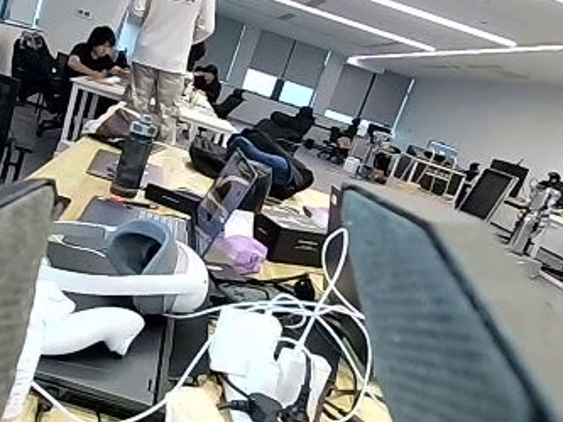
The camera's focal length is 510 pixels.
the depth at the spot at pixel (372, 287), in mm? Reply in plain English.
In camera coordinates, the spot at pixel (372, 287) has a depth of 90 mm.
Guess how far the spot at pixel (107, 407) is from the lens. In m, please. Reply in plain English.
The depth of the spot at pixel (107, 407) is 0.530 m.
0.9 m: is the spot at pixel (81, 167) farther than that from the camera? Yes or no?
yes
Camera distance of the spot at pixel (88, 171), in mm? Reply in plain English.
The range from the camera to the spot at pixel (88, 171) is 1407 mm.
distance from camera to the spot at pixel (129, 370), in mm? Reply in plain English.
In camera coordinates, the spot at pixel (129, 370) has a depth of 575 mm.
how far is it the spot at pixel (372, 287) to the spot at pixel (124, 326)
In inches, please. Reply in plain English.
Between the spot at pixel (372, 287) and the spot at pixel (124, 326), the distance is 21.5 in.
